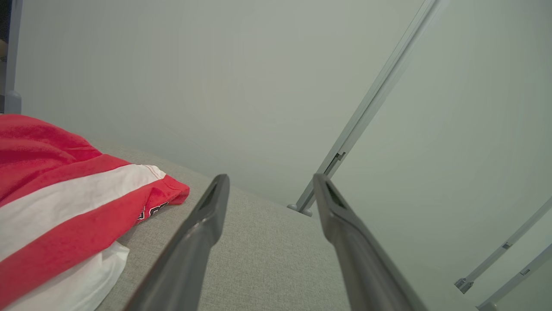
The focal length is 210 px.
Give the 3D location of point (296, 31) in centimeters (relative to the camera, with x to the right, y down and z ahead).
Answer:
(5.8, -36.8, 57.6)

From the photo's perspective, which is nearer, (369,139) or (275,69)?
(275,69)

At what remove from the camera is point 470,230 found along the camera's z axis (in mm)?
923

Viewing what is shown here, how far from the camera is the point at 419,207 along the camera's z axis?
856 mm

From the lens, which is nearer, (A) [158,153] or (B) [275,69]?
(B) [275,69]

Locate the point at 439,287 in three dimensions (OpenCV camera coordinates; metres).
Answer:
(0.408, 0.304, 0.508)

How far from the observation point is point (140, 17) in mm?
527

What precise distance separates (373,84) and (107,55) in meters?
0.77

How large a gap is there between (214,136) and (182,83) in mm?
178

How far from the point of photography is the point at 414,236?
916 millimetres

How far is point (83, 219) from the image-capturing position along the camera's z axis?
180 mm

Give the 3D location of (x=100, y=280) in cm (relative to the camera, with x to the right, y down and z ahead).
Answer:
(-14.4, 9.5, 16.6)

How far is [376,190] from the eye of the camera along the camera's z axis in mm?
812

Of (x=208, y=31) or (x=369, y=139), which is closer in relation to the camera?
(x=208, y=31)

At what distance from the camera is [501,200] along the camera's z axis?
865 mm

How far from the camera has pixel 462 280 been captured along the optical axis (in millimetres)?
1051

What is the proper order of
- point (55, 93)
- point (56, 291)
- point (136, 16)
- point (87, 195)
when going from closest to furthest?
point (56, 291) < point (87, 195) < point (136, 16) < point (55, 93)

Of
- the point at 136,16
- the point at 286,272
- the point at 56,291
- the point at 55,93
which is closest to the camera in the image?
the point at 56,291

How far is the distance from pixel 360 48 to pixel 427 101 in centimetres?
29.4

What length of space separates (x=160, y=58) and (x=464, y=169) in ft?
3.65

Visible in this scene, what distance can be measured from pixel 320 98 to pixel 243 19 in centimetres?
30.7

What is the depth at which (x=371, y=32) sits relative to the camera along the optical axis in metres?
0.59

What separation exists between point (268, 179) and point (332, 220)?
0.68 meters
